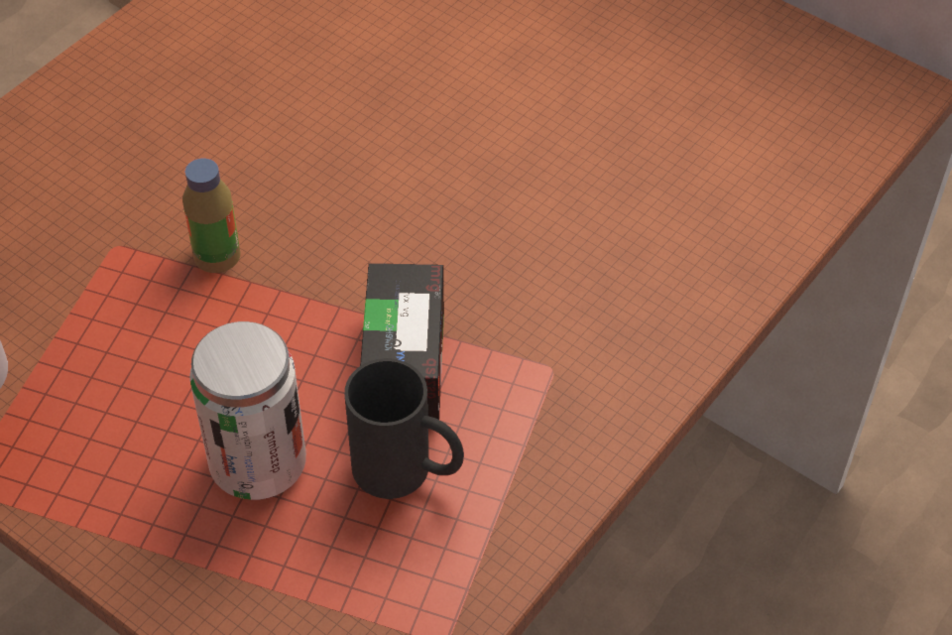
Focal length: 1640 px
Measure the width of the bottle seen at <210, 217> from the image. Use m. Answer in JSON.
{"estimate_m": 0.04}
How broad is the jar seen at <248, 410> in m? Answer in JSON.
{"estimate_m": 0.08}
